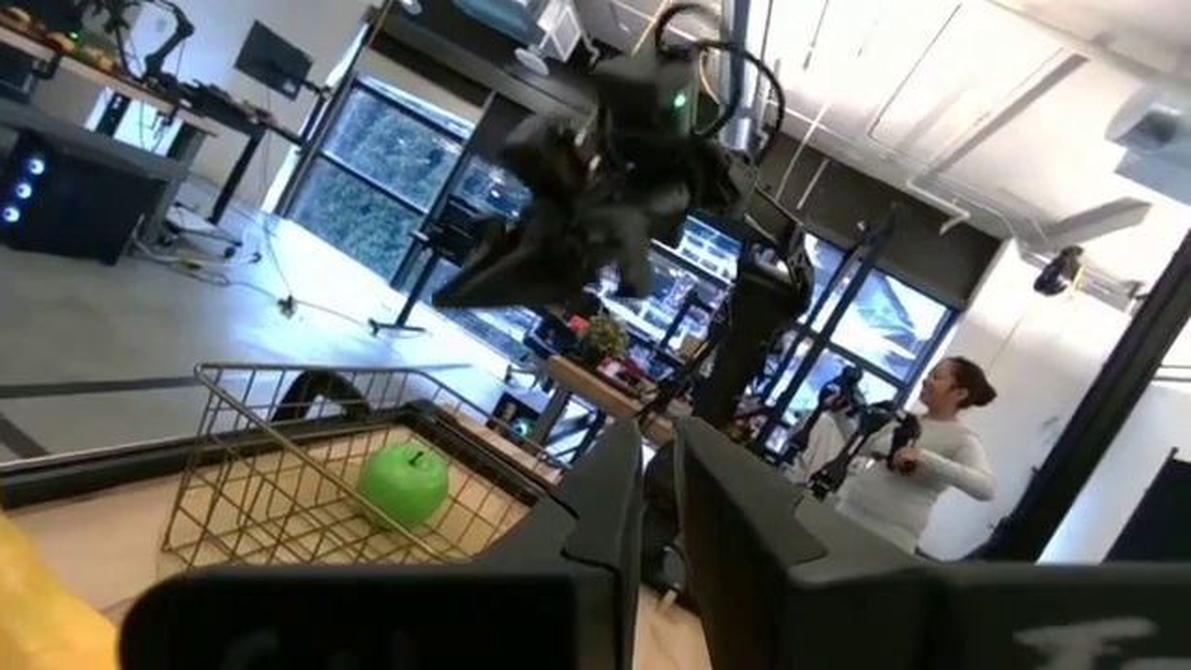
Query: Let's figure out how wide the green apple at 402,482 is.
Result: Looks like 7.7 cm.
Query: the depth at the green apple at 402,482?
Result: It's about 52.8 cm away.
